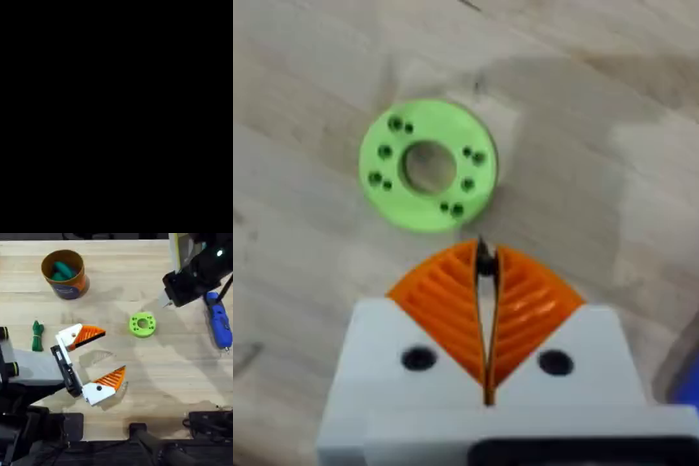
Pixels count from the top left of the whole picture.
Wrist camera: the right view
What's the actual width across the green disc at (430, 164) in millimetres? No need to be exact. -> 89 mm
please estimate depth for the green disc at (430, 164)
Use millimetres. No need to be exact. -> 321 mm
